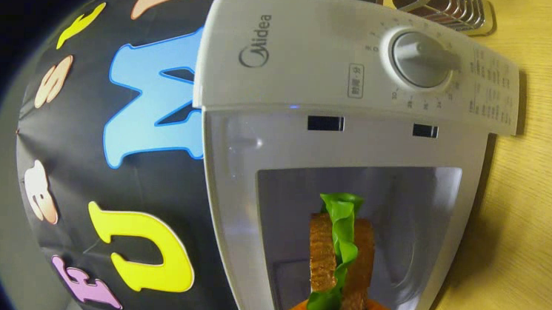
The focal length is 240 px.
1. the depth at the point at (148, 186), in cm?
Its depth is about 49.5 centimeters.
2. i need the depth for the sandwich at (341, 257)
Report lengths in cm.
Its depth is about 10.7 centimeters.
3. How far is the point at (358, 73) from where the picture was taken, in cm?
I'd say 10.3 centimeters.
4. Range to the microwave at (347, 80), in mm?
103 millimeters.
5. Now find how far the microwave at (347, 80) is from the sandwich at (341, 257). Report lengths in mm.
About 101 millimeters, straight-line.
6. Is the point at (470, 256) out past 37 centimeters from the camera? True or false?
False.
